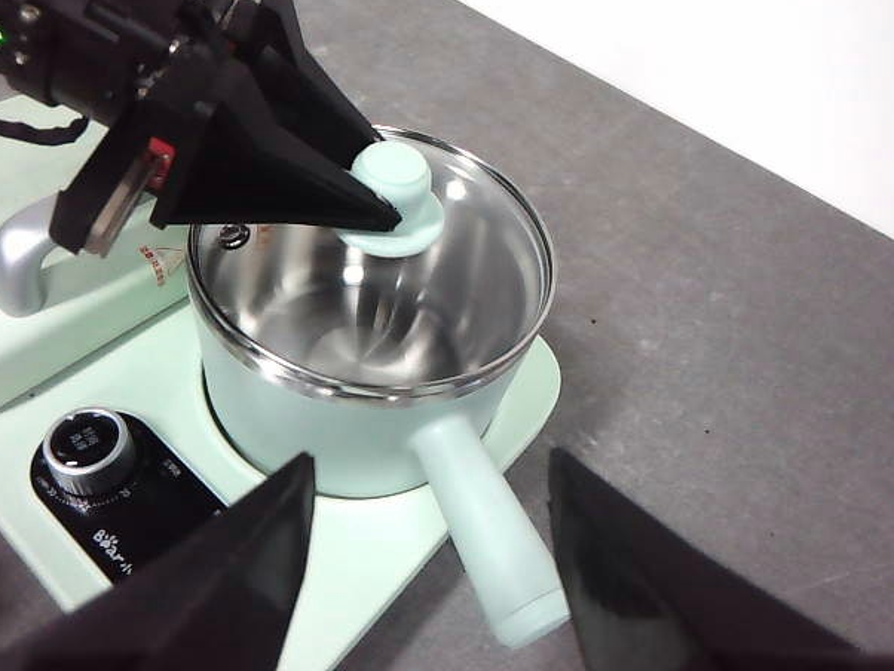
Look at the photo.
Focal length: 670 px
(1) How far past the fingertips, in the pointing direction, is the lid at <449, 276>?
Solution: 21.7 cm
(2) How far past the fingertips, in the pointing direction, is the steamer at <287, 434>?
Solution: 13.3 cm
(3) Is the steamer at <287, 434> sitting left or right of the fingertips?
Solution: left
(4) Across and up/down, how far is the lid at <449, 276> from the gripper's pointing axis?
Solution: right: 0.9 cm and down: 3.3 cm
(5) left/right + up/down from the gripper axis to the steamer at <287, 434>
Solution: left: 5.9 cm and down: 7.3 cm
